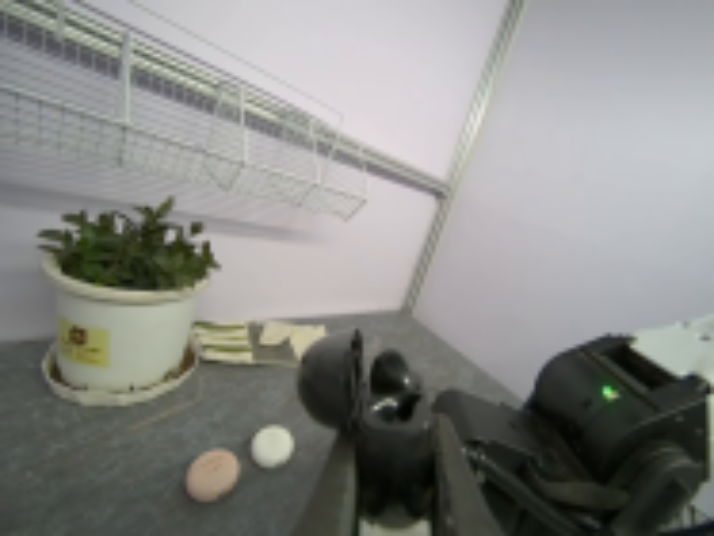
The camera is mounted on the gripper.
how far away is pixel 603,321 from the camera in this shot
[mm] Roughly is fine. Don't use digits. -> Six hundred eight millimetres
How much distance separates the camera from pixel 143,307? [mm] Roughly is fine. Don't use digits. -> Three hundred seventy-eight millimetres
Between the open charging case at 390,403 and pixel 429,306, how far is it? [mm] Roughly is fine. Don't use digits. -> Nine hundred eighteen millimetres
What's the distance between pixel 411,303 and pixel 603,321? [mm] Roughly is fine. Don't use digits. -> Five hundred thirty-seven millimetres
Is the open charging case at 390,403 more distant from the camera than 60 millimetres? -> Yes
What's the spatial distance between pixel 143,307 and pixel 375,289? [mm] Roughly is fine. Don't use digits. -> Six hundred thirteen millimetres
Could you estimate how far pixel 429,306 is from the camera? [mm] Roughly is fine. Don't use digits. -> Nine hundred sixty-four millimetres
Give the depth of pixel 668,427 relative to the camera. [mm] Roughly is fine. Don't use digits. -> One hundred twenty-eight millimetres
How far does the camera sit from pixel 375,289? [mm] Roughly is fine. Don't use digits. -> Nine hundred eight millimetres
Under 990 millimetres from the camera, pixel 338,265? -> Yes
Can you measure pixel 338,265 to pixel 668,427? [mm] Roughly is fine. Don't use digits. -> Six hundred eighty-eight millimetres
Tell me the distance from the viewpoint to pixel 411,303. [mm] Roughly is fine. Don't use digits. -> One thousand twelve millimetres
